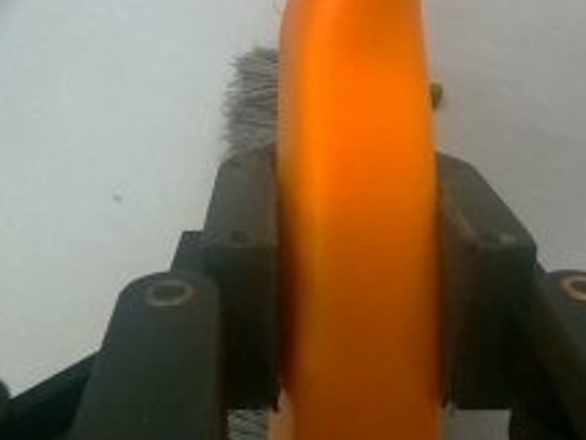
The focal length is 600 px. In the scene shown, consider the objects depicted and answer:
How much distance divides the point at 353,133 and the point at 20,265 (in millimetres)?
129

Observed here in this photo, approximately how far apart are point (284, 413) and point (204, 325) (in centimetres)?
2.4

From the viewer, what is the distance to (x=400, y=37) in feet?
0.265

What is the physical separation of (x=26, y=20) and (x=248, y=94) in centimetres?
9.5

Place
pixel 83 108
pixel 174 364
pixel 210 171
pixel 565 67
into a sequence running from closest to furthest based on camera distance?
pixel 174 364
pixel 565 67
pixel 210 171
pixel 83 108

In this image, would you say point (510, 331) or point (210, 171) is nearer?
point (510, 331)

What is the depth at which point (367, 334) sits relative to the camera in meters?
0.080

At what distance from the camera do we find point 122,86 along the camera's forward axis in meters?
0.178

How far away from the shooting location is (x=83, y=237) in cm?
16.7

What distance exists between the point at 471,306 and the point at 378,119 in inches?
1.07

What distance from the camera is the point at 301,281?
82 millimetres

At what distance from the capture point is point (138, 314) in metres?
0.069

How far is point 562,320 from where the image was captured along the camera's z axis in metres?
0.067

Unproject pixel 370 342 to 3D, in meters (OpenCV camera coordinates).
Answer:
(0.010, 0.016, 0.080)

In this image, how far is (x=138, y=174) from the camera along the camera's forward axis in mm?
167

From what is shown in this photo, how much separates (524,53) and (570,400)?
0.325 feet

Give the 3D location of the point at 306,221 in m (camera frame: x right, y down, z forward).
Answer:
(0.002, 0.000, 0.081)

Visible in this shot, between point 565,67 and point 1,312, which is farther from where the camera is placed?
point 1,312

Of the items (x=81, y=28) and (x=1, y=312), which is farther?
(x=81, y=28)

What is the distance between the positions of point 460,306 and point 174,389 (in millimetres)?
39

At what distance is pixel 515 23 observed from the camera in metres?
0.141

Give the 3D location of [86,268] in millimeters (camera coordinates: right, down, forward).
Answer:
(-56, 13, 164)

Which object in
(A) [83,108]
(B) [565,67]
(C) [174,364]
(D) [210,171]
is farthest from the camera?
(A) [83,108]
